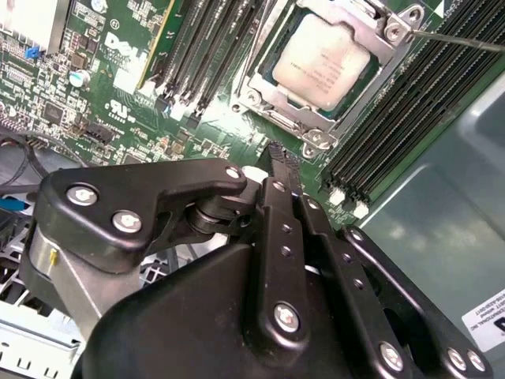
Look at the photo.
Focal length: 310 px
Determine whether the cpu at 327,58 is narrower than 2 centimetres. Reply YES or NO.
NO
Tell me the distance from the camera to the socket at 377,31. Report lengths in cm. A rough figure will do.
approximately 17 centimetres
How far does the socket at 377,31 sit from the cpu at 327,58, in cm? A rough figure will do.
approximately 3 centimetres
